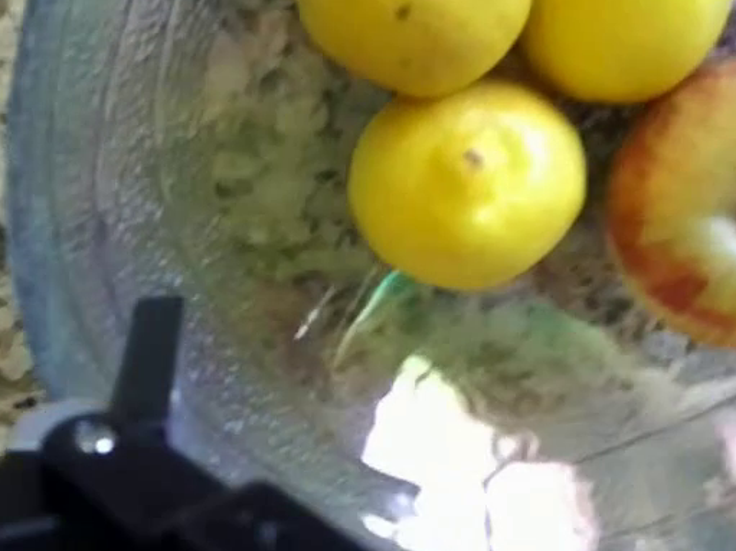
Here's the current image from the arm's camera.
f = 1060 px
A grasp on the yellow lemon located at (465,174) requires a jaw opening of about 6.4 cm.
